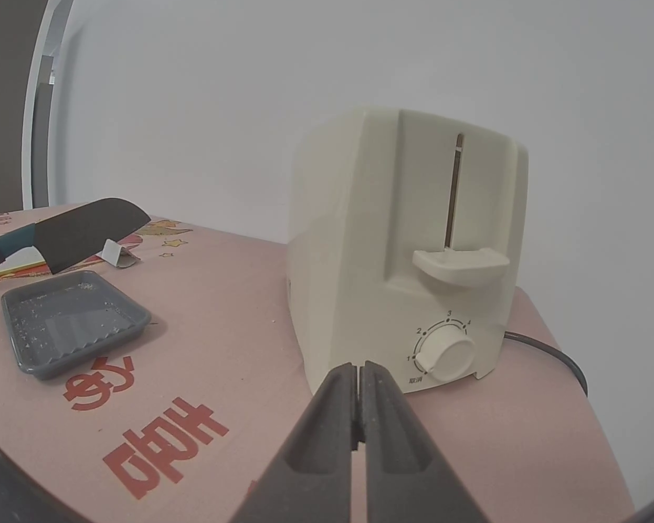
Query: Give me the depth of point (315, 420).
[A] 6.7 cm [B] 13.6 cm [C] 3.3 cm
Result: [A]
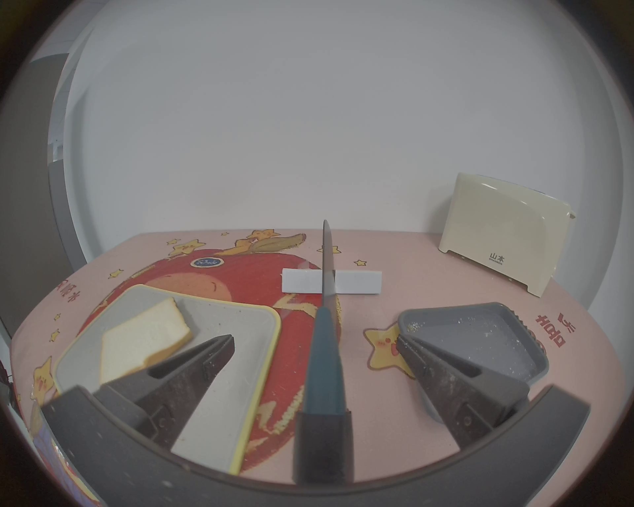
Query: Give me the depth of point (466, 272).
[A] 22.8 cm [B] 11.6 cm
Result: [A]
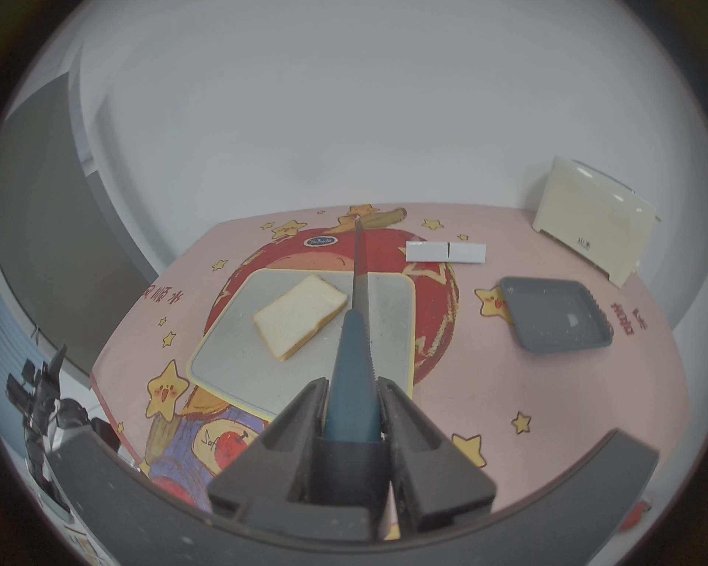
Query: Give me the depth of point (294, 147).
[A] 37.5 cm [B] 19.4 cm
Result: [A]
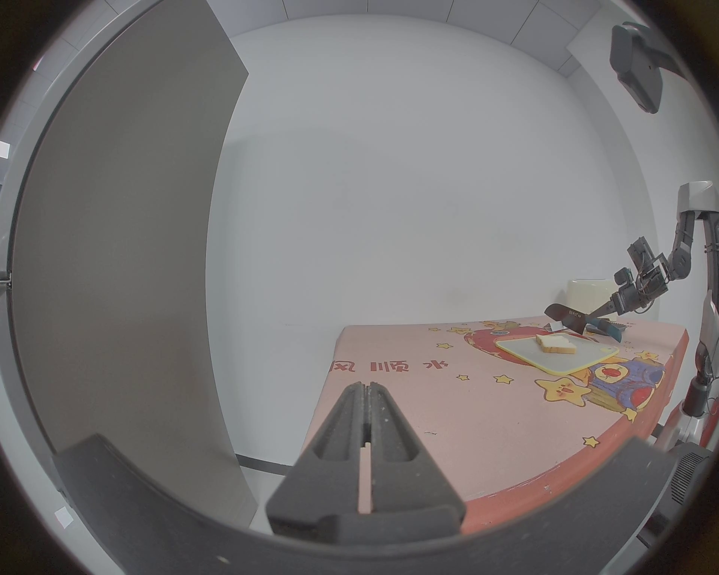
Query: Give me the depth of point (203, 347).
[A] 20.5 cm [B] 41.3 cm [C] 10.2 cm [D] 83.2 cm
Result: [B]
